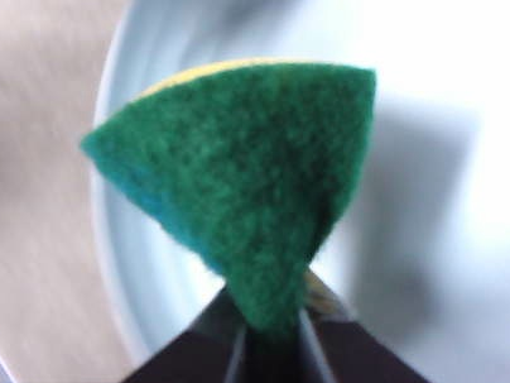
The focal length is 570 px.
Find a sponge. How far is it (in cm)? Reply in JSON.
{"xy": [239, 153], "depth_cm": 9.9}
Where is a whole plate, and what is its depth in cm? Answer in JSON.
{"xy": [496, 247], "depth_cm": 21.1}
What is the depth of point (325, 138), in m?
0.107
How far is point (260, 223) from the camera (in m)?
0.100
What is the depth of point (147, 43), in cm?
24.0
